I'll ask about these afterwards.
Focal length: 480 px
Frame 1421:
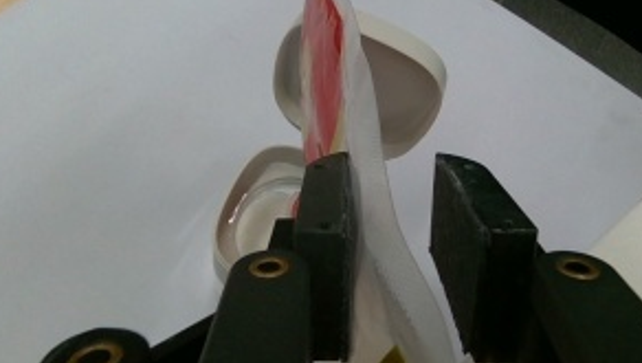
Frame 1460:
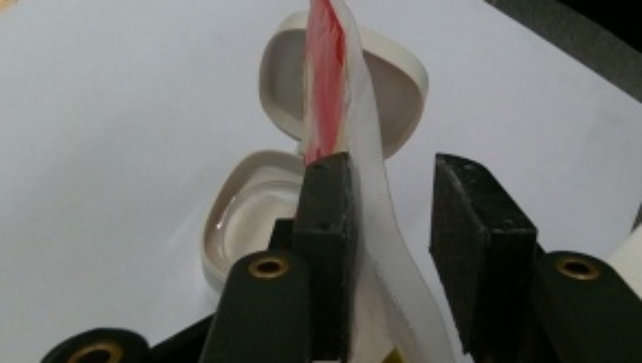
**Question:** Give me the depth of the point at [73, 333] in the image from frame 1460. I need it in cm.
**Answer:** 28.9 centimeters

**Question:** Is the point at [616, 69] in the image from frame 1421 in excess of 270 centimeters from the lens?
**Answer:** no

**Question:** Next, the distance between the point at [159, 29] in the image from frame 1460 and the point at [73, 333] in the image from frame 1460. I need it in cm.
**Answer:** 23.3 centimeters

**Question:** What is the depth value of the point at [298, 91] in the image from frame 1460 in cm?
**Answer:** 22.9 centimeters

